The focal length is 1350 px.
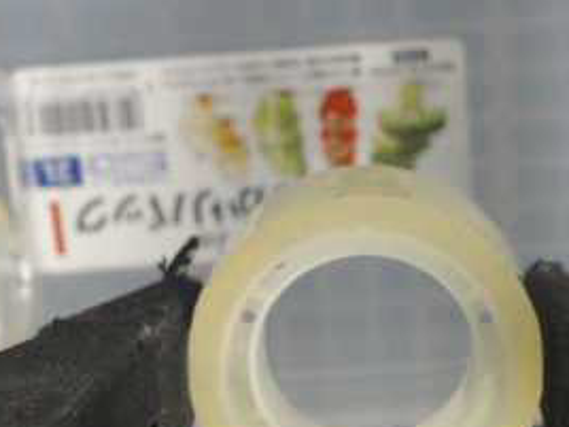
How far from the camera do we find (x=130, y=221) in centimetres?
34.9

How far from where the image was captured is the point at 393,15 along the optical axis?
1.098ft

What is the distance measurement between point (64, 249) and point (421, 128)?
97 mm

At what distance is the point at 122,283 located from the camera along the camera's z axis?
352mm

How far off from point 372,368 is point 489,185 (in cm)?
5.9

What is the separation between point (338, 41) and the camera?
33.7 cm

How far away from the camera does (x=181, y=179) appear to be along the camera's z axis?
0.346 meters

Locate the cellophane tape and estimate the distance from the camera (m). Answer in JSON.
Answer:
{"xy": [368, 349], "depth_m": 0.357}

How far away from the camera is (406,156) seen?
1.116ft

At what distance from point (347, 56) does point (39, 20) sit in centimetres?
7.7

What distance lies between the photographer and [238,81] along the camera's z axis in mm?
340

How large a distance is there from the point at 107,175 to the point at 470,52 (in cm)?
9.7

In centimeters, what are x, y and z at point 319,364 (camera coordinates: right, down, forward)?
(0.9, 4.0, 35.9)

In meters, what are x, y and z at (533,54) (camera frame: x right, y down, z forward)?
(0.062, -0.040, 0.334)

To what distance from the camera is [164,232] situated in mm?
349
